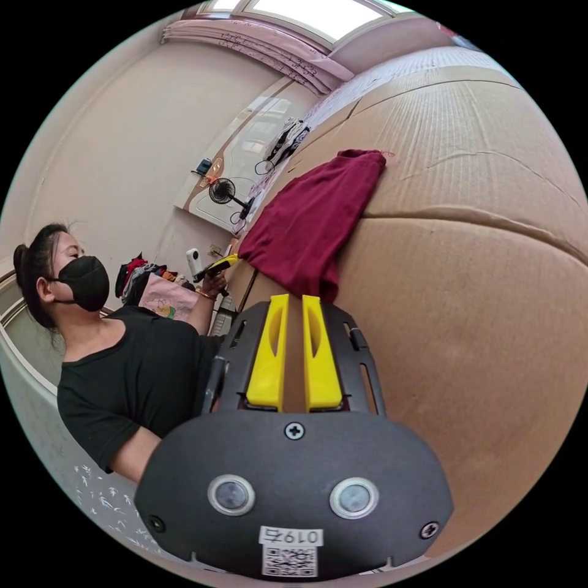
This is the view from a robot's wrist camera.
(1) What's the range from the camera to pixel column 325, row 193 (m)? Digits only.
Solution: 0.360
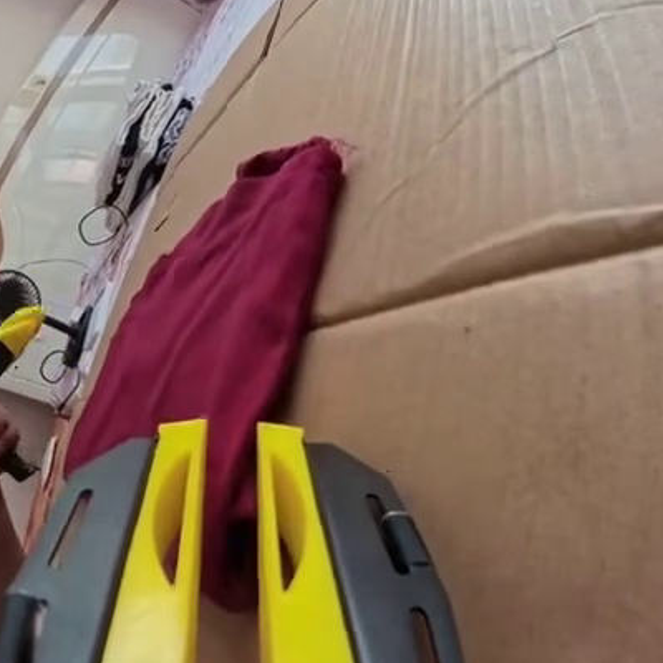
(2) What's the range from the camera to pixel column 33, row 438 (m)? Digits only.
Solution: 1.845
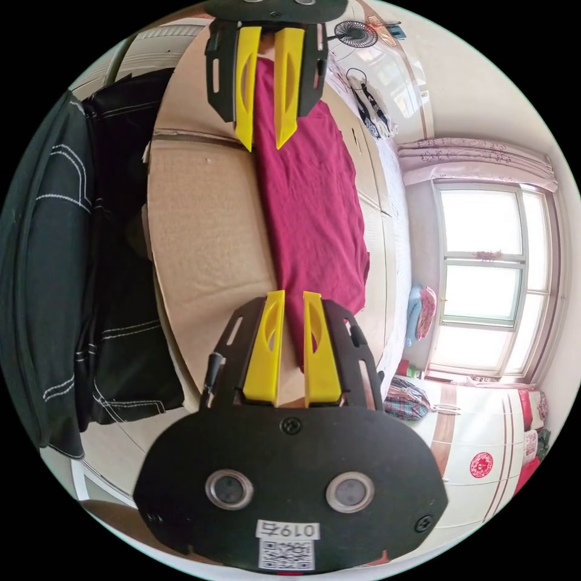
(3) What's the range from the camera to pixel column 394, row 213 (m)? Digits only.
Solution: 1.401
